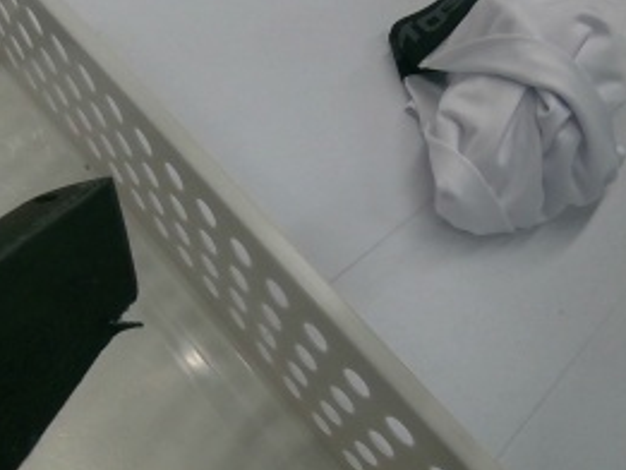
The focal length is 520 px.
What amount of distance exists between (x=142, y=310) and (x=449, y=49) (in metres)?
0.175

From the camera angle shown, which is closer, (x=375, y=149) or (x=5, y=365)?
(x=5, y=365)

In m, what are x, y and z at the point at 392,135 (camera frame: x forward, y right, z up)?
(0.259, 0.040, 0.050)

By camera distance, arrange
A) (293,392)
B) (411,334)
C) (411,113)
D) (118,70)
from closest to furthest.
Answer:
(118,70), (293,392), (411,334), (411,113)

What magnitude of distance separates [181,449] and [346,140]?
15.4 centimetres

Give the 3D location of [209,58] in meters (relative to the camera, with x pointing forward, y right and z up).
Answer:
(0.271, -0.052, 0.090)

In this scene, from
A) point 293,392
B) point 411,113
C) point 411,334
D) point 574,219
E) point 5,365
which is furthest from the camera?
point 411,113

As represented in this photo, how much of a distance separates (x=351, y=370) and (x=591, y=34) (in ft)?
0.568

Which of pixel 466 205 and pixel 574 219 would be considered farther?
pixel 574 219

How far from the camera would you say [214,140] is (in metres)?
0.245

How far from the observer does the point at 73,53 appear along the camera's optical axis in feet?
0.525

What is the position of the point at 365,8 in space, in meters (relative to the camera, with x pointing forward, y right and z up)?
(0.305, 0.031, 0.133)

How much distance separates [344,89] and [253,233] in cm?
16.6

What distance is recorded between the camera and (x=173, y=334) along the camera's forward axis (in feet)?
0.641

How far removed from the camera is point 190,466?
0.573 ft

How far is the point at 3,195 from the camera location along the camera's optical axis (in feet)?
0.713

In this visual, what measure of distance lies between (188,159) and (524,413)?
0.515 feet

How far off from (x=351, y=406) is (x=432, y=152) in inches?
4.88

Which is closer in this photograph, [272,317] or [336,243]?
[272,317]

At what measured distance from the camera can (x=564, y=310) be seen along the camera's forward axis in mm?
220

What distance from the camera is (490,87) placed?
210 mm

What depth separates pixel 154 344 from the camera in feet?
0.634

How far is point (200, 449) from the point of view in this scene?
177 millimetres
